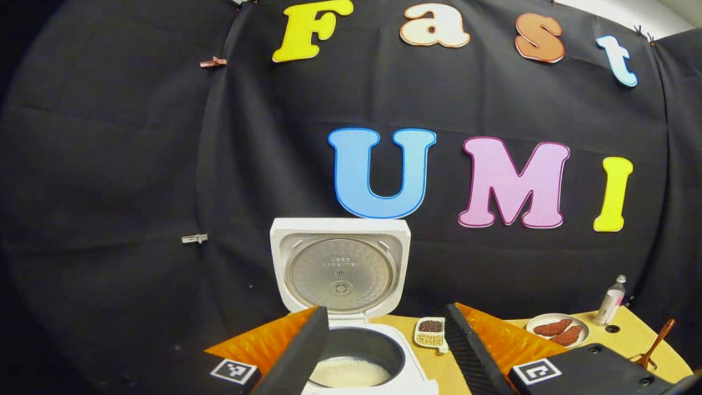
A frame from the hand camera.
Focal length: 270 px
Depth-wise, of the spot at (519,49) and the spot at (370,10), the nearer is the spot at (519,49).
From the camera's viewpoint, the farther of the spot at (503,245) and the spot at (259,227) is the spot at (259,227).
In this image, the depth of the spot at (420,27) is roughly seventy centimetres.
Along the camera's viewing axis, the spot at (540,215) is sixty-five centimetres out.
